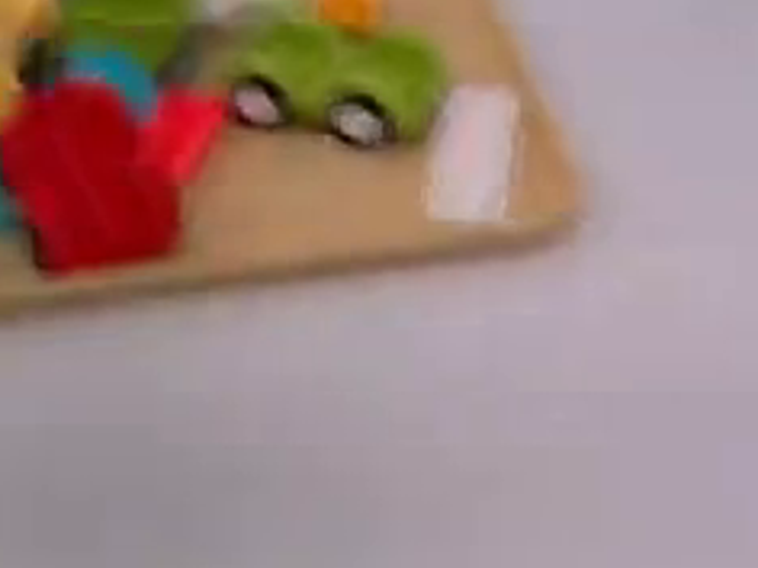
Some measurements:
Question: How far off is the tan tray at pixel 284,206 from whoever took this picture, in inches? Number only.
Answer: 20.7

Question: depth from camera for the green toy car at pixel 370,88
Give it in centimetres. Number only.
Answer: 53.5

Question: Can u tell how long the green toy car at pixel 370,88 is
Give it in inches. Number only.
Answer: 3.7

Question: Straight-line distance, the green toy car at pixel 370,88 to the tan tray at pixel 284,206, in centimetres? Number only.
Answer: 6.4

